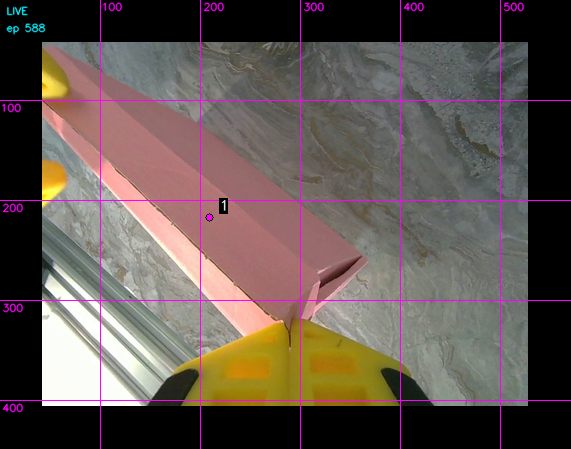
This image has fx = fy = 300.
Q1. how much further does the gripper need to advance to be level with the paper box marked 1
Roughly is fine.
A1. 25 millimeters

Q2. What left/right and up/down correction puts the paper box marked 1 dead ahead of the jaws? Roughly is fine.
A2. 28 millimeters to the left and 30 millimeters up

